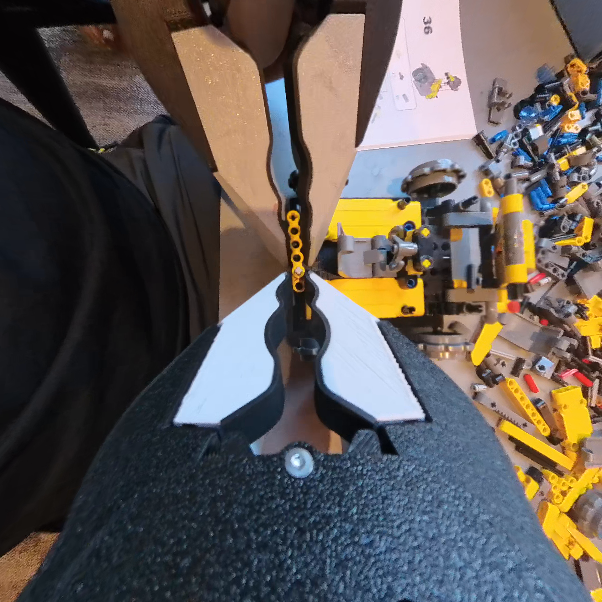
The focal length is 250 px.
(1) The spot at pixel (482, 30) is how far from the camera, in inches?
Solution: 8.4 in
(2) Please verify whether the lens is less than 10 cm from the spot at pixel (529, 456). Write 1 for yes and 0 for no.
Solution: 0
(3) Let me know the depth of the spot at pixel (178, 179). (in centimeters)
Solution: 27.3 cm
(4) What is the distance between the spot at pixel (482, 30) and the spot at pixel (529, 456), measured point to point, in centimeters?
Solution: 35.6 cm
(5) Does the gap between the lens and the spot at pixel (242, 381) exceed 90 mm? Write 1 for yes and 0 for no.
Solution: 0
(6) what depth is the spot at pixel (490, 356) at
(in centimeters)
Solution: 19.9 cm
